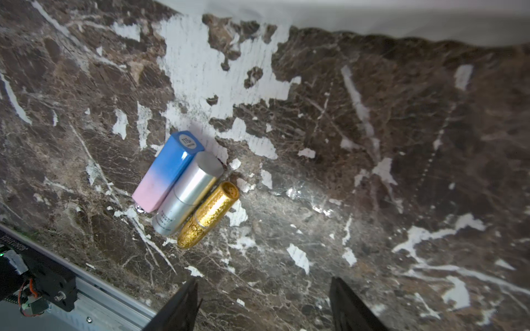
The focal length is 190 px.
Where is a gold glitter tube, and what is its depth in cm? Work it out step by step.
Position in the image: (210, 211)
Edge pixels: (198, 208), (216, 224)
Span in pixels = sqrt((216 - 198)^2 + (224 - 208)^2) = 24 px
True span: about 1.8 cm
Distance = focal length * true span / span in pixels = 190 * 1.8 / 24 = 14.2 cm
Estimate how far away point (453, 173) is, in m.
0.11
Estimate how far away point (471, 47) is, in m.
0.09
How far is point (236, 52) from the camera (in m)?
0.12
